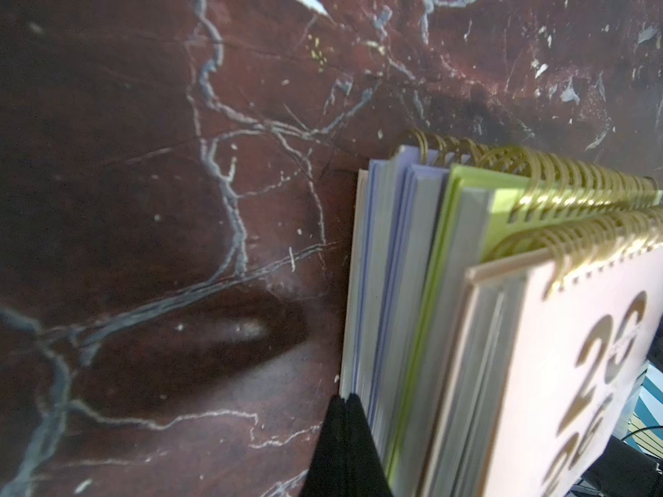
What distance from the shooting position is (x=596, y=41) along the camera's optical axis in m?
0.171

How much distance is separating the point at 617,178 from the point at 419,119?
0.249ft

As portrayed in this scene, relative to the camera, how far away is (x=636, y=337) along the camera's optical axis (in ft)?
0.397

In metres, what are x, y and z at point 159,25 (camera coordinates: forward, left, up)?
(0.073, 0.044, 0.054)

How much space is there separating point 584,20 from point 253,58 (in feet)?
0.672

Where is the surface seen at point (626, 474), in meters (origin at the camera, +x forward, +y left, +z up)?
(0.294, -0.327, -0.234)

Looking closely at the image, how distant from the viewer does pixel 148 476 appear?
9.9 cm

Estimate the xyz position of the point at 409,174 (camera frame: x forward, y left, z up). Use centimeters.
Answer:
(8.1, -2.3, 2.1)

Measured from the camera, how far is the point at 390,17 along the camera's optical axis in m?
0.102

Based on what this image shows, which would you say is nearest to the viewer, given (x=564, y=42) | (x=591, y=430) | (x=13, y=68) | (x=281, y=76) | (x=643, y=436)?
(x=13, y=68)

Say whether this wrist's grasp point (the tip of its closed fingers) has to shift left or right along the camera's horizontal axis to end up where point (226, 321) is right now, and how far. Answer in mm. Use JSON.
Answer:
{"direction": "left", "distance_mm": 41}

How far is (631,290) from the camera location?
95 millimetres

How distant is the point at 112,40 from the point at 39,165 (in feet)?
0.109

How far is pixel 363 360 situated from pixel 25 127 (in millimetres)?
112

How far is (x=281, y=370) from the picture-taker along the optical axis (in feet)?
0.376

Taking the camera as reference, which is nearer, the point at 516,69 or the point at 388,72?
the point at 388,72

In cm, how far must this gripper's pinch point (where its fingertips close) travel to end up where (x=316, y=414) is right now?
4.1

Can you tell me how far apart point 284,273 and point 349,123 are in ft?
0.191

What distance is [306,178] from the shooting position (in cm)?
10.1

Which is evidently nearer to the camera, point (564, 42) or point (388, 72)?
point (388, 72)

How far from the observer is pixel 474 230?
6.4 cm

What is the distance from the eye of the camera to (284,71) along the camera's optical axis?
3.52 inches

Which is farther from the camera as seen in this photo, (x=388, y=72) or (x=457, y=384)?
(x=388, y=72)

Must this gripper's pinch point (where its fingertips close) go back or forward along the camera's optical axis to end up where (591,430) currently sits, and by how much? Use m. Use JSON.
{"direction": "forward", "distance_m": 0.027}

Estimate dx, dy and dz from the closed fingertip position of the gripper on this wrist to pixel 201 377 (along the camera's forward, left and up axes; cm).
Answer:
(0.4, 5.0, 0.8)

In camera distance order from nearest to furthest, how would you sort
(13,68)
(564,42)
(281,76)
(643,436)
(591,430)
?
(13,68) < (281,76) < (591,430) < (564,42) < (643,436)

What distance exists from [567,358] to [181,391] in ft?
0.402
